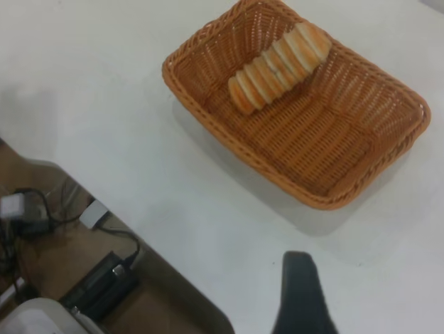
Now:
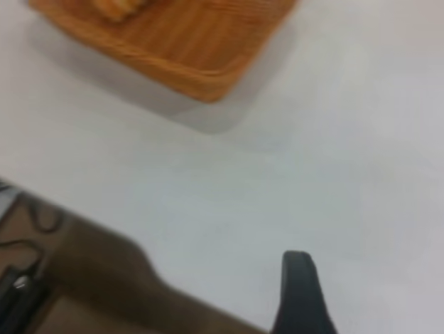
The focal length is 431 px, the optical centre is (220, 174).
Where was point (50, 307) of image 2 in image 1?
[137, 297]
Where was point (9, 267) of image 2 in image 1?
[112, 253]
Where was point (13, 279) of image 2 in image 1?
[112, 265]
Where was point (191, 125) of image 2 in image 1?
[293, 221]
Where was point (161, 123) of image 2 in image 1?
[268, 213]
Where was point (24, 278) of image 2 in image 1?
[121, 267]
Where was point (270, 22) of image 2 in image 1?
[384, 157]
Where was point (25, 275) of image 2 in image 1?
[123, 265]
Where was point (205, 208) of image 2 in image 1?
hidden
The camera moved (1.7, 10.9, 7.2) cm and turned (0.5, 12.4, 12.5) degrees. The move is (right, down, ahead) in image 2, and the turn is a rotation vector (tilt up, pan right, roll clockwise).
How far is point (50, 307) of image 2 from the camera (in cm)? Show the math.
In image 1: (137, 297)
Lens distortion: small
Without the rotation = (137, 297) rotated by (-0.5, -12.4, -12.5) degrees = (67, 335)
Shift in y = 335 − 307 = 28 px
Pixels from centre = 335 − 174 = 161 px
Depth = (focal length × move down − pixels from centre × move ahead) ÷ shift = (431 × 10.9 − 161 × 7.2) ÷ 28 = (4697.9 − 1159.2) ÷ 28 = 3538.7 ÷ 28 = 126.4 cm
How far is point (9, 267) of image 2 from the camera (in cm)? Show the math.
In image 1: (112, 253)
Lens distortion: small
Without the rotation = (112, 253) rotated by (-0.5, -12.4, -12.5) degrees = (28, 297)
Shift in y = 297 − 267 = 30 px
Pixels from centre = 297 − 174 = 123 px
Depth = (focal length × move down − pixels from centre × move ahead) ÷ shift = (431 × 10.9 − 123 × 7.2) ÷ 30 = (4697.9 − 885.6) ÷ 30 = 3812.3 ÷ 30 = 127.1 cm
